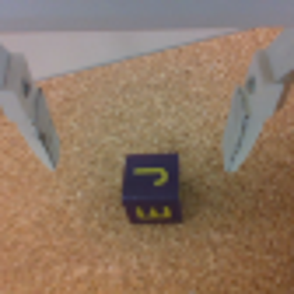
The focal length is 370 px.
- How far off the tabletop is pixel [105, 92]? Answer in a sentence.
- It's 0.0 centimetres up.
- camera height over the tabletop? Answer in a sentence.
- It's 23.2 centimetres up.
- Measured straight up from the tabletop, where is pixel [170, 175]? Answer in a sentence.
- It's 3.6 centimetres up.
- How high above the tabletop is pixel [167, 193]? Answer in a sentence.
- Its height is 3.5 centimetres.
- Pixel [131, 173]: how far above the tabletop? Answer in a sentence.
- It's 3.6 centimetres up.
